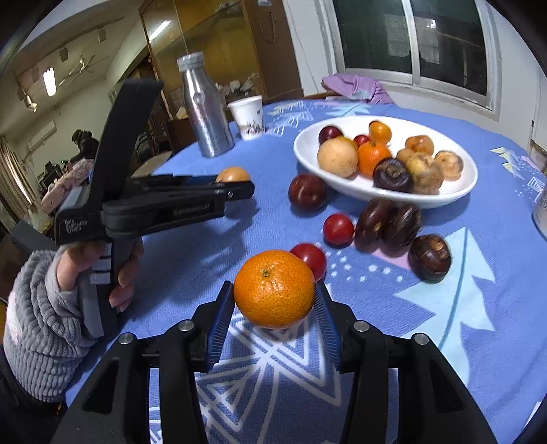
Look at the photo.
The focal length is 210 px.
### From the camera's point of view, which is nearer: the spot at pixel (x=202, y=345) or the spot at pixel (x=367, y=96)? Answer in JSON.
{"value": "spot at pixel (x=202, y=345)"}

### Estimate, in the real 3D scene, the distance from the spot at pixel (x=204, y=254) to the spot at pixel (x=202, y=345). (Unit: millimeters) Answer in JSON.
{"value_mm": 148}

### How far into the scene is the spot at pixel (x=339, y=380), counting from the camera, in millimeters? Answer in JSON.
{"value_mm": 105}

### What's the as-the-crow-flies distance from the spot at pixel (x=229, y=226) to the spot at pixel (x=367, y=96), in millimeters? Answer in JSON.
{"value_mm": 1039}

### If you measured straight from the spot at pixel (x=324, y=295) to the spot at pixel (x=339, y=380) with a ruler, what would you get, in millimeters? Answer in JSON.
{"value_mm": 66}

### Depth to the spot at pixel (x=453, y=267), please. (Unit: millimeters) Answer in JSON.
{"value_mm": 134}

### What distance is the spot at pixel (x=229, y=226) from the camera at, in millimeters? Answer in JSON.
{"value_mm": 228}

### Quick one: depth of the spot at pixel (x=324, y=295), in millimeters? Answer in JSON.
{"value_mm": 98}

